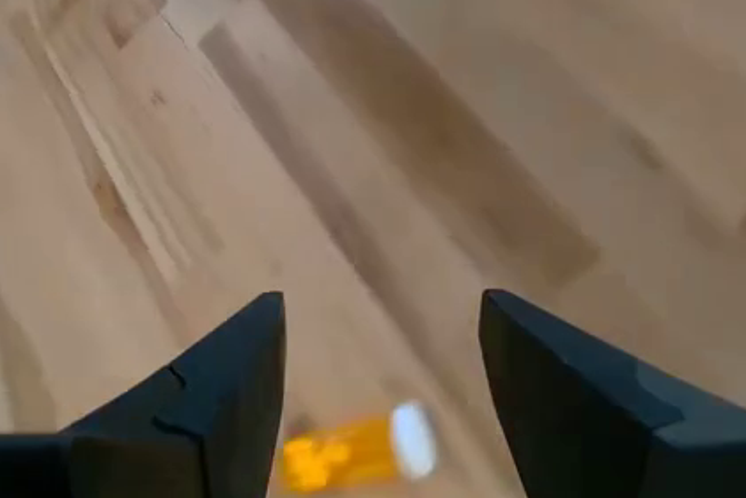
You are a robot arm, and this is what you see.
[request] Sideways and up-down adjustment to point the claw at the white cap seen at (410, 429) in centimetres? Number only. Count right and up as positive.
[reply] 1.7, -10.3
[request] By how much should the gripper move forward to bring its tips level with the white cap seen at (410, 429) in centimetres? Number only.
[reply] 8.6
